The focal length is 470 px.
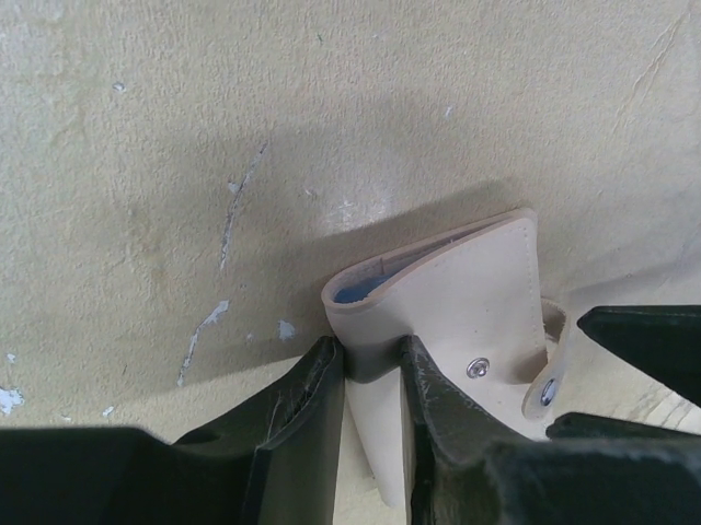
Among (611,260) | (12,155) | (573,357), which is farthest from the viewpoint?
(573,357)

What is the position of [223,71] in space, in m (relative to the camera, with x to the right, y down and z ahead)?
(-0.029, -0.044, 0.111)

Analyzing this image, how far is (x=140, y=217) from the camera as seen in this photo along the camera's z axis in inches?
4.67

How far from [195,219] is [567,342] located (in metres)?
0.132

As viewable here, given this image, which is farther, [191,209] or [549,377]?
[549,377]

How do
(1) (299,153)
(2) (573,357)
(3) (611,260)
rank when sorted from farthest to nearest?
(2) (573,357) > (3) (611,260) > (1) (299,153)

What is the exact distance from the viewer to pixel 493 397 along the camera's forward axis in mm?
166

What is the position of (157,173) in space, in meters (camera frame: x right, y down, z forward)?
(-0.045, -0.021, 0.115)

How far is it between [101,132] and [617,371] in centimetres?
24.2

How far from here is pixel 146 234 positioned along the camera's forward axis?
0.396ft

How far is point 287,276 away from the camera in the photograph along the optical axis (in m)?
0.139

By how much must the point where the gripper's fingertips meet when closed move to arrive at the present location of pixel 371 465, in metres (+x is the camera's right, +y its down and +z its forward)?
(0.001, 0.048, 0.024)

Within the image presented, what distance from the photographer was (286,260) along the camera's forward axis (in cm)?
13.7

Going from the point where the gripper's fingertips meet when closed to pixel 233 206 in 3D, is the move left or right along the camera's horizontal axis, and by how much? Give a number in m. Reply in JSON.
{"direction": "left", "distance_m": 0.037}

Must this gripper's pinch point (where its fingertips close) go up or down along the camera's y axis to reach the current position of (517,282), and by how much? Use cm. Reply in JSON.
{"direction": "up", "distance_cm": 2.0}

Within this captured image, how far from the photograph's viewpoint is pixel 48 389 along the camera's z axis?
130 millimetres

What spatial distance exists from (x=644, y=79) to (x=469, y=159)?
73 millimetres

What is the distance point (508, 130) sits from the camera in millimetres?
144

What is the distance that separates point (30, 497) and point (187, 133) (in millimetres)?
95

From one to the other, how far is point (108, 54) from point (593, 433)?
152 mm

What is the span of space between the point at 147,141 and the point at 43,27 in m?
0.027

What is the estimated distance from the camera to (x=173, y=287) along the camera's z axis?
0.129 metres

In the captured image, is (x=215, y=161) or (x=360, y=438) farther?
(x=360, y=438)

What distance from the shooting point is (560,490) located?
0.096 feet

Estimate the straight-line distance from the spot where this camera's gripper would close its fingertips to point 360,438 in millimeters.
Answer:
41

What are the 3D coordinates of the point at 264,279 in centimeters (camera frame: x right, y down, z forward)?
(-2.4, 0.5, 13.7)

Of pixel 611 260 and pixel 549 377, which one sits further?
pixel 611 260
